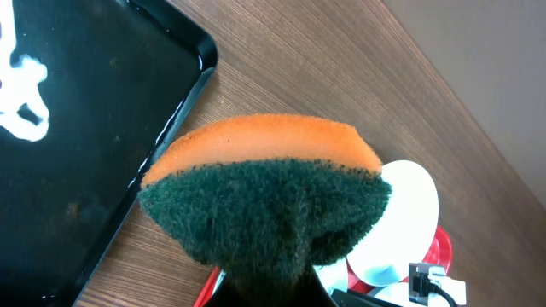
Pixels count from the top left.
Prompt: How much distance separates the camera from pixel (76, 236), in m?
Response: About 0.237 m

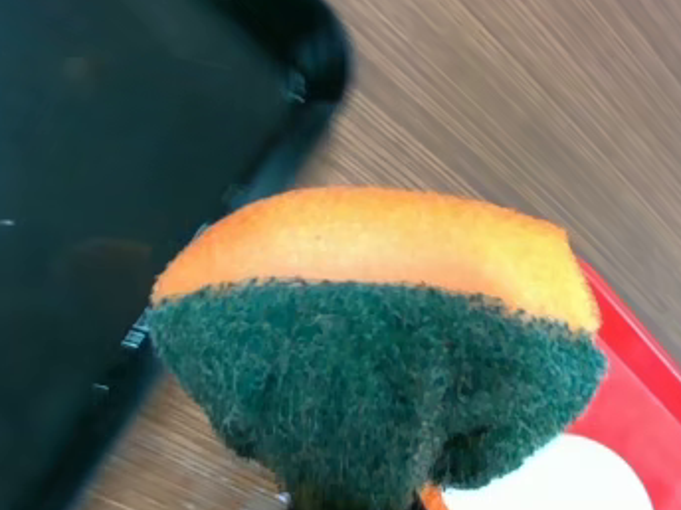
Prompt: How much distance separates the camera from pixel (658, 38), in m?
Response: About 0.360 m

